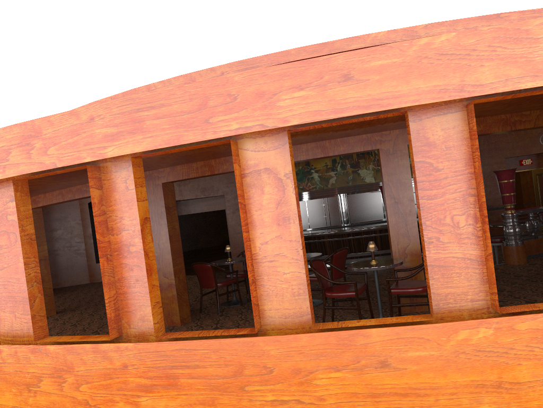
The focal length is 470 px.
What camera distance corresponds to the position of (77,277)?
44.2 ft

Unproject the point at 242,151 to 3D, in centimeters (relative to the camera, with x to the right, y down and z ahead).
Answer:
(-22, -45, 360)

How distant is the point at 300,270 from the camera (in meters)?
3.53

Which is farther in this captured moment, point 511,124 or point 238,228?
point 238,228

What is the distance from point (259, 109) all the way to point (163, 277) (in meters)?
4.11

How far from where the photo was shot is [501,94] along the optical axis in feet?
10.7

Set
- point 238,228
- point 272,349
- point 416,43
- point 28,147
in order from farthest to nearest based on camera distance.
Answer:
point 238,228, point 28,147, point 272,349, point 416,43

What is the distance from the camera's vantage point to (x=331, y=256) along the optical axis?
21.1ft

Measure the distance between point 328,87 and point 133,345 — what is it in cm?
246

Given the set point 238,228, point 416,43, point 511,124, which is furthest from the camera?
point 238,228

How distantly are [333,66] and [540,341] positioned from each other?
228 cm

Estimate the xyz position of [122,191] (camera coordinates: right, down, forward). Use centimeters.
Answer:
(-124, -16, 391)

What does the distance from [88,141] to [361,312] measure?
4007 mm

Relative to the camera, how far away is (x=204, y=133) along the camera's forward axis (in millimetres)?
3444

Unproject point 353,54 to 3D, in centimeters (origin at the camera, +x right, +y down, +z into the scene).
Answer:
(56, -106, 319)

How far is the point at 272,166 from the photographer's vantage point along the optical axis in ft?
11.6

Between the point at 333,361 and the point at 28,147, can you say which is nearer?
the point at 333,361

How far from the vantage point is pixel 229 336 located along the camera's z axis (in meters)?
3.69

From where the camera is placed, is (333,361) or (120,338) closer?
(333,361)

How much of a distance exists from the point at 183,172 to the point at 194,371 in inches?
138

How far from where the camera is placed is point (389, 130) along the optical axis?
5734 mm

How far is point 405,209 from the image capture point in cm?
577

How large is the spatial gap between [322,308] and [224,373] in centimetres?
333
